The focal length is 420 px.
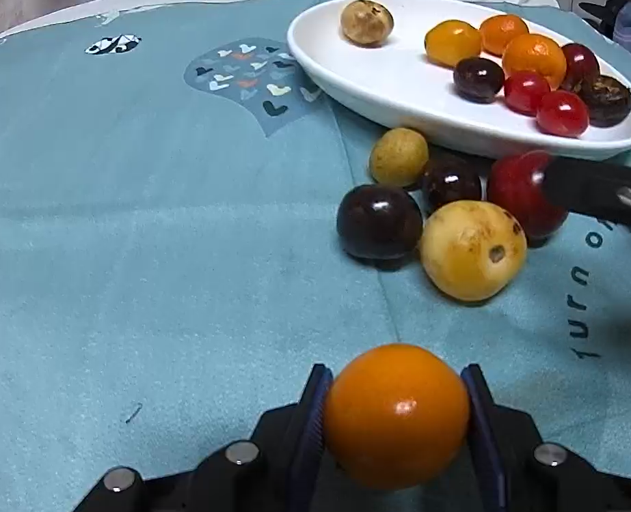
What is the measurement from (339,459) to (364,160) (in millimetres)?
143

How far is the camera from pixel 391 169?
0.181m

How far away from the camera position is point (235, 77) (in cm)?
26.0

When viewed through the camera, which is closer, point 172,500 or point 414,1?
point 172,500

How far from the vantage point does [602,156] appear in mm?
177

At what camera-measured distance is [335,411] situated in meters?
0.098

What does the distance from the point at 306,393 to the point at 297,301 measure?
50 millimetres

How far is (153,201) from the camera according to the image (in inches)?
7.19

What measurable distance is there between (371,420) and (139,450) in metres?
0.075

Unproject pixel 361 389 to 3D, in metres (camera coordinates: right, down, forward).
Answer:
(0.010, 0.032, 0.096)

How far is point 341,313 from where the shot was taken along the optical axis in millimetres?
144

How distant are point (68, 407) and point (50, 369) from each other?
0.018 m

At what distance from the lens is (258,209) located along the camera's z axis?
178mm

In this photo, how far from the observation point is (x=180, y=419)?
0.120 metres

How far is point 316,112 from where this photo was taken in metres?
0.226

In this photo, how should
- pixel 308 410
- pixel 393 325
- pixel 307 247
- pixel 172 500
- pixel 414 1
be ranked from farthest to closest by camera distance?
pixel 414 1 > pixel 307 247 > pixel 393 325 > pixel 308 410 > pixel 172 500

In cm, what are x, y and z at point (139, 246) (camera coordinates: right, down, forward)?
(-7.4, -0.4, 16.5)

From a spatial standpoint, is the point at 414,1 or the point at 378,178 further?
the point at 414,1

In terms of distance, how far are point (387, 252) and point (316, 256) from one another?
2.9cm

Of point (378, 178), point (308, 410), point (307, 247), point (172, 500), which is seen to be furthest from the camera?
point (378, 178)

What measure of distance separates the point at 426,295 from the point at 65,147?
21.9 centimetres

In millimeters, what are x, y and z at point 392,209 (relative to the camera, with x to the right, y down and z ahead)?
(26, -16, 143)

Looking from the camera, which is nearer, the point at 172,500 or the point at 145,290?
the point at 172,500
